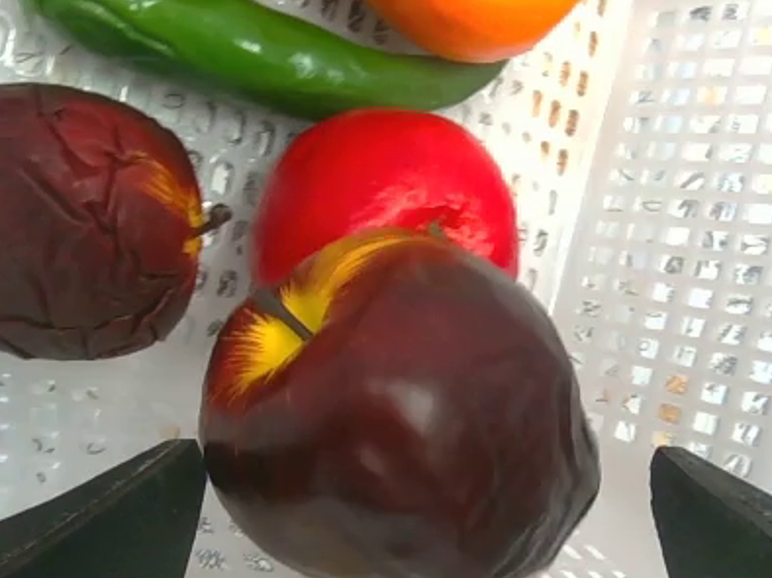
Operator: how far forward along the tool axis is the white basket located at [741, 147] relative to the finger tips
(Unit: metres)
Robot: 0.146 m
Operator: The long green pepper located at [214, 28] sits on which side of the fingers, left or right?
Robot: left
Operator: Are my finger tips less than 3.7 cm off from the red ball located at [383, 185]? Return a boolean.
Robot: false
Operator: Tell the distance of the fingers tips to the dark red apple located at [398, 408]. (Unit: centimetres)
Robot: 2.9 cm
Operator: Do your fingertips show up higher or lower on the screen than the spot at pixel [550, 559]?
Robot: higher
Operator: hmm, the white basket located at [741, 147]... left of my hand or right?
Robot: right
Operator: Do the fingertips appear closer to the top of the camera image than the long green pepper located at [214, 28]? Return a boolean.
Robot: false
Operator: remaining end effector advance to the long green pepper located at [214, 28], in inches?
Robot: 4.3 in
